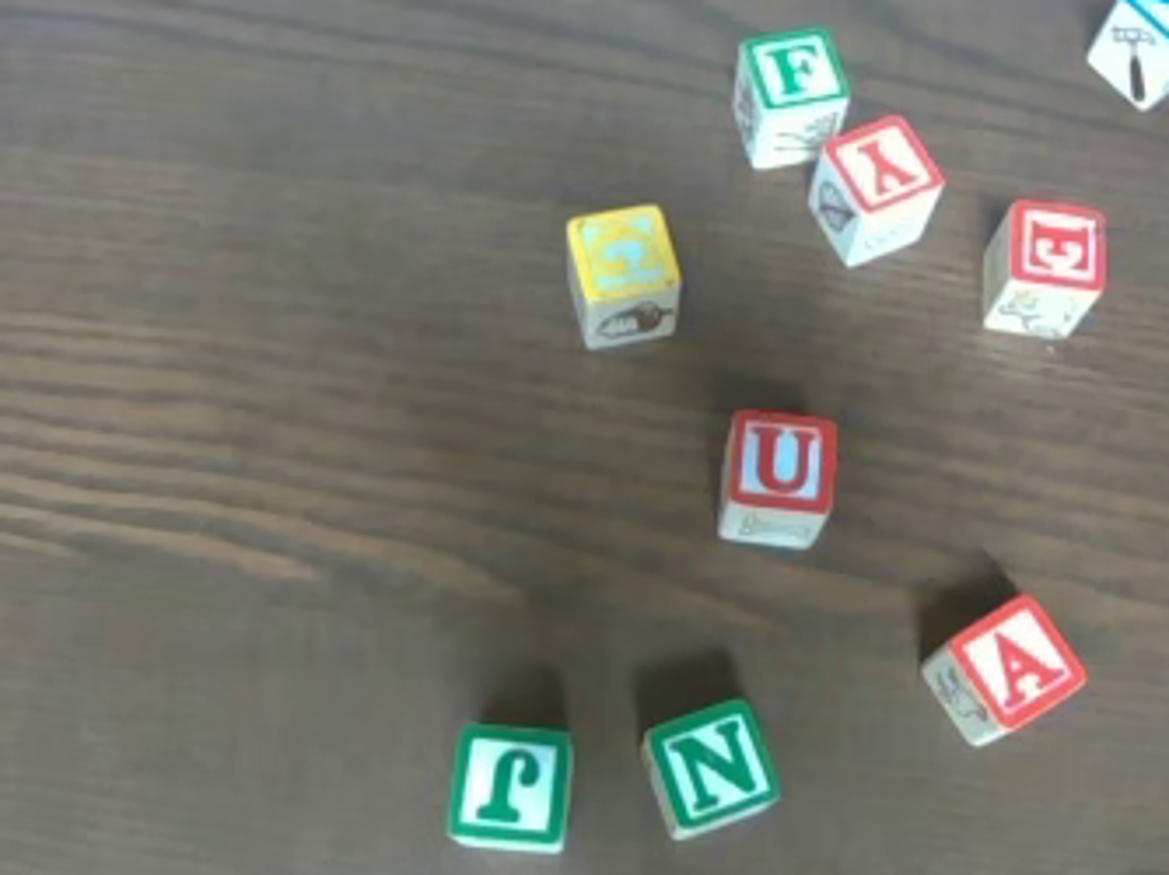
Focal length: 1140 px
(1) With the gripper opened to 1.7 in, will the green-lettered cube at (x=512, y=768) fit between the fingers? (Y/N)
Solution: Y
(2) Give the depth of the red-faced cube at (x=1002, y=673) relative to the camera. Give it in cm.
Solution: 31.7 cm
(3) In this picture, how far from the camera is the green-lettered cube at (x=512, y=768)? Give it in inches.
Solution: 11.9 in
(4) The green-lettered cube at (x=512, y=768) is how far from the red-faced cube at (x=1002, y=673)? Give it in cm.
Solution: 13.7 cm
